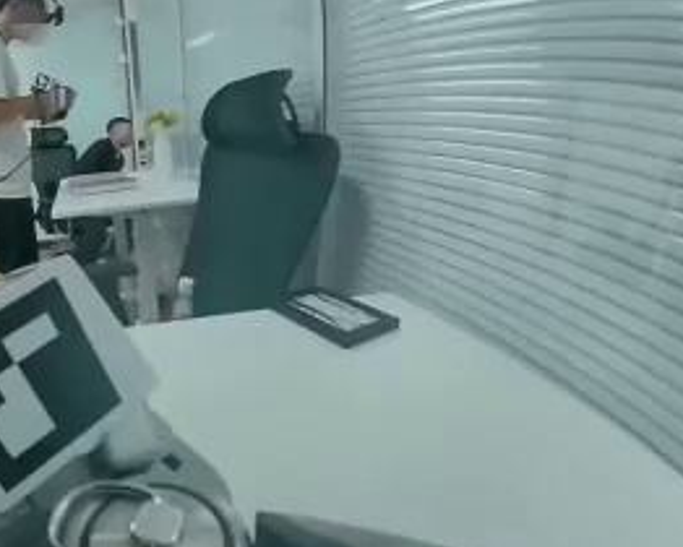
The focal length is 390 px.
[request] How far away does point x=350, y=449 sit from the point where this was shot?
(A) 0.174 metres (B) 0.329 metres (C) 0.092 metres
[reply] (B)
[request] How far is point x=123, y=97 away from point x=384, y=485?
(A) 5.869 metres (B) 3.871 metres
[reply] (B)
[request] Depth of point x=123, y=97 minus depth of point x=384, y=467?
(A) 27.359 metres (B) 6.000 metres (C) 12.812 metres (D) 2.810 metres
[reply] (D)
[request] Depth reading at point x=321, y=160?
(A) 1.290 metres (B) 0.738 metres
[reply] (B)
[request] Need depth of point x=470, y=53 from the camera.
(A) 0.887 metres (B) 0.356 metres (C) 0.562 metres
[reply] (C)
[request] Work out how far point x=384, y=485 is from the camera's viewpoint.
(A) 0.157 metres (B) 0.298 metres
[reply] (B)
